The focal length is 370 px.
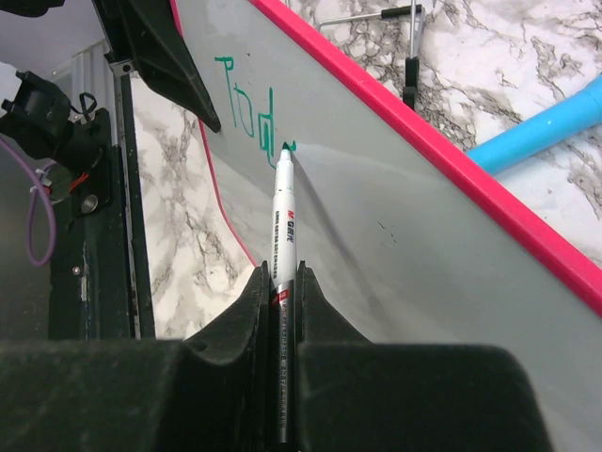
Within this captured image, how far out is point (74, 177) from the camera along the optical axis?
571 millimetres

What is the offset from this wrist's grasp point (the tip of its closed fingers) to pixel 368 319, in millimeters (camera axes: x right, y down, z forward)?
(41, 30, 50)

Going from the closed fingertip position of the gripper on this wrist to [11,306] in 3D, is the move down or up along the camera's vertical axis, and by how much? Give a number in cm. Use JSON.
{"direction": "down", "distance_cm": 9.3}

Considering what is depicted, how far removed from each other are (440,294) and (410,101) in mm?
345

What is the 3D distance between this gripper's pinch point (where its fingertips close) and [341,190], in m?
0.045

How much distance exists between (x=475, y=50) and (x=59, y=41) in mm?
737

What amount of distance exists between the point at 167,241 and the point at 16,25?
537 millimetres

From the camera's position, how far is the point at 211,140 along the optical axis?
0.312 m

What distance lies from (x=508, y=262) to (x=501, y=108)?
37.5cm

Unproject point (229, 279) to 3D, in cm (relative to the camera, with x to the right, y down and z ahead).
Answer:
(-8.7, 6.0, 43.3)

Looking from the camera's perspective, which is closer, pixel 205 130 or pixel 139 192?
pixel 205 130

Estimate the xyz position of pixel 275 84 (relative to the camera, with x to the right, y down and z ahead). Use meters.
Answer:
(-0.013, -0.066, 0.169)

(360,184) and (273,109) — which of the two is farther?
(273,109)

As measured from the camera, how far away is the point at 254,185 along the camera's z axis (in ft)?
0.894

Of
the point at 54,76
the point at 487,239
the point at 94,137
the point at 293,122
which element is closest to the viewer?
the point at 487,239

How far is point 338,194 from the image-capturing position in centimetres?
16.6

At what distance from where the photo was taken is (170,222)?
19.40 inches

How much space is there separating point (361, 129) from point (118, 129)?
1.926 feet

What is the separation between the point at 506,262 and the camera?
100 mm

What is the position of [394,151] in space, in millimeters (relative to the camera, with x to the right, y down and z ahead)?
(30, -25, 122)

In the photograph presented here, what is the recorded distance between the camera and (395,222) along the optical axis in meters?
0.139

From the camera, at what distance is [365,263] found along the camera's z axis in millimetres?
173

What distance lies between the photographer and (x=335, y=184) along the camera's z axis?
16.4 centimetres

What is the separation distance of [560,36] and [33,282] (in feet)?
2.476

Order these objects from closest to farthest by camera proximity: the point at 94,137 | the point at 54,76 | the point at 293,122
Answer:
1. the point at 293,122
2. the point at 94,137
3. the point at 54,76

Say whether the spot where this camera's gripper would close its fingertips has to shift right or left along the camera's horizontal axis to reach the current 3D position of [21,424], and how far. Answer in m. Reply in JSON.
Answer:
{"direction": "left", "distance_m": 0.017}

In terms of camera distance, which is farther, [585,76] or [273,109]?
[585,76]
